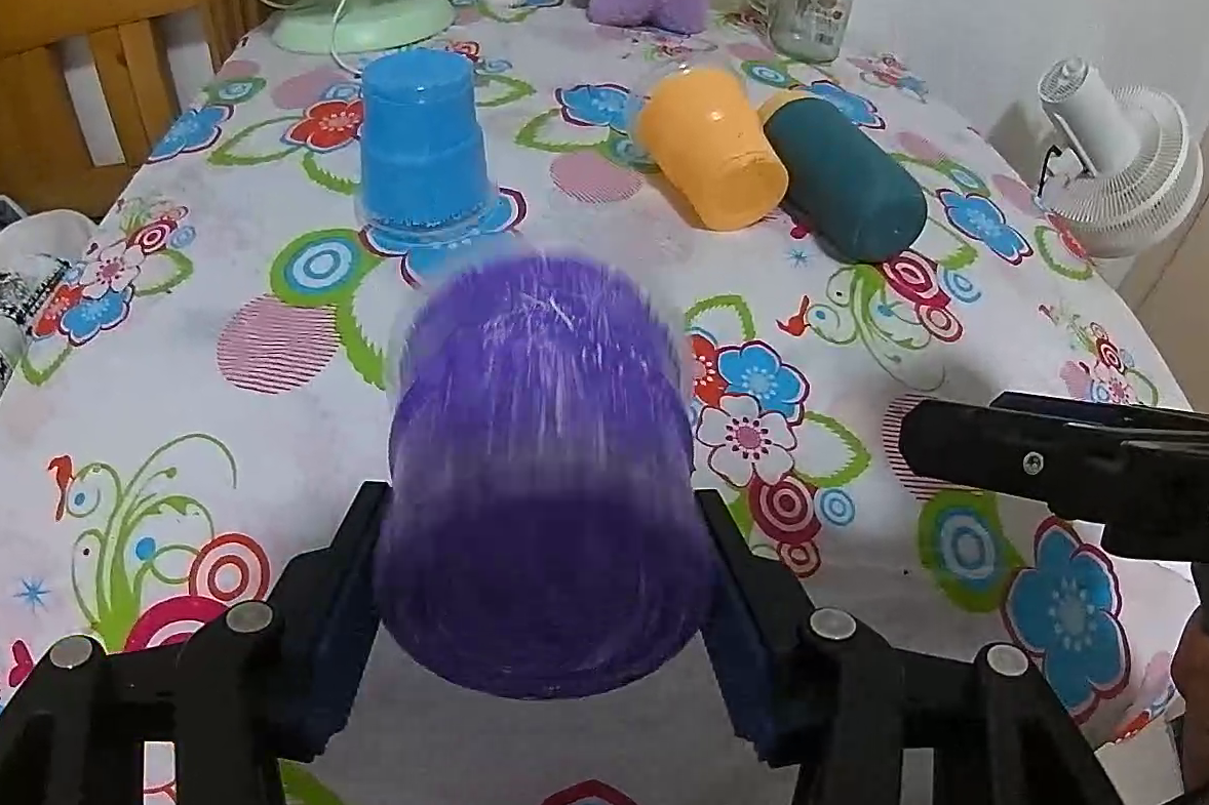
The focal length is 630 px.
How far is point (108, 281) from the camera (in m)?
0.280
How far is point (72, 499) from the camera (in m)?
0.194
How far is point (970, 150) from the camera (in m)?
0.451
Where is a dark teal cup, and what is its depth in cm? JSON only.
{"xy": [847, 180], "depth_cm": 29.7}
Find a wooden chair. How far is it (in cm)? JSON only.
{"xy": [44, 58], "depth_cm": 54.9}
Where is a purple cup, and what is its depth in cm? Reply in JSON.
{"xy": [544, 489], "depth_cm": 8.3}
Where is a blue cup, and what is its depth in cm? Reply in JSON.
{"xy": [420, 156], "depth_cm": 28.1}
